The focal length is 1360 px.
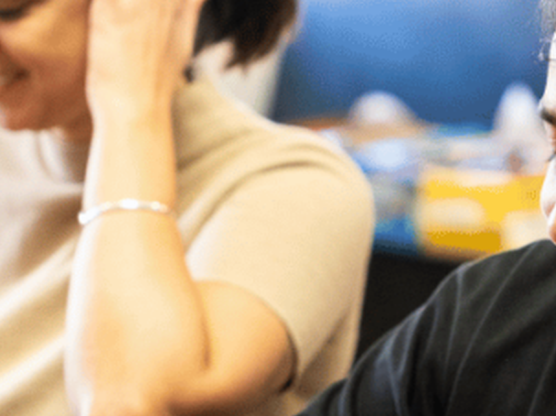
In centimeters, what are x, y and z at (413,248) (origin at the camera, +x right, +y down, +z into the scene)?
(28, 8, 282)

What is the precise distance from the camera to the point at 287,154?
1.38 metres

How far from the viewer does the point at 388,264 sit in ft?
9.47

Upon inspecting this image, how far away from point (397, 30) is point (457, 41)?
27 cm

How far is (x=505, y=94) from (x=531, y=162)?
0.79 m

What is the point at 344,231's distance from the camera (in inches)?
53.4

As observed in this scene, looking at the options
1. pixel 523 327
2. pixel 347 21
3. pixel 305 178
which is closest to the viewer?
pixel 523 327

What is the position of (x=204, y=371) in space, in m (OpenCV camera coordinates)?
(-0.07, 0.15, 1.22)

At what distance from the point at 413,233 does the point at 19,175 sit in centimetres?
144

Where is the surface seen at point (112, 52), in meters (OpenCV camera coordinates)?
(-0.16, -0.15, 1.34)

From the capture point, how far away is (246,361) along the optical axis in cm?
125

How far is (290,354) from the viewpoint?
4.30ft

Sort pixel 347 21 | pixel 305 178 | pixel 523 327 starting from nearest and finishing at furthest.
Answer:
pixel 523 327 → pixel 305 178 → pixel 347 21

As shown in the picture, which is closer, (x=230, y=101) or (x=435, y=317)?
(x=435, y=317)

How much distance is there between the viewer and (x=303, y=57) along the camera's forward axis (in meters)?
4.42

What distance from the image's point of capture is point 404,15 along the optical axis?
4.01 meters

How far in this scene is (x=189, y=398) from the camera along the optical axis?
1.21 meters

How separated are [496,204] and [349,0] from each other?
1684 mm

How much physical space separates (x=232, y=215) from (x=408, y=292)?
1563 mm

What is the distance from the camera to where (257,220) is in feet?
4.33

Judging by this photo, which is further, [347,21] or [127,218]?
[347,21]

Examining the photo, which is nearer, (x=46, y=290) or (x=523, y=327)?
(x=523, y=327)

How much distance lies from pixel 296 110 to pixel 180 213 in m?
3.11
